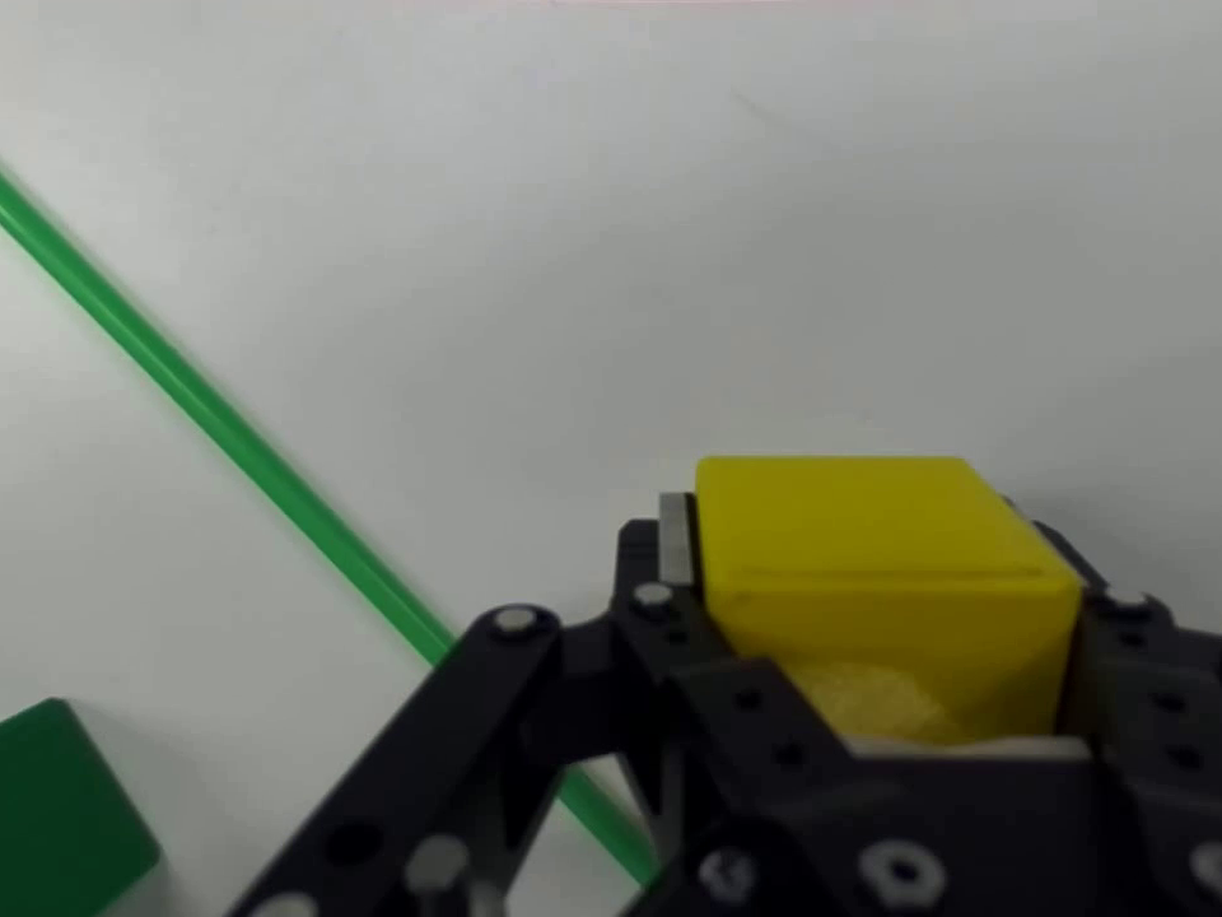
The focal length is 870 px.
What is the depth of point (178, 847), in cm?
22.3
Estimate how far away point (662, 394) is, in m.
0.209
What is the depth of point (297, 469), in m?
0.214
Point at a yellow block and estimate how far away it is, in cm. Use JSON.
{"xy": [887, 581], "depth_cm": 12.3}
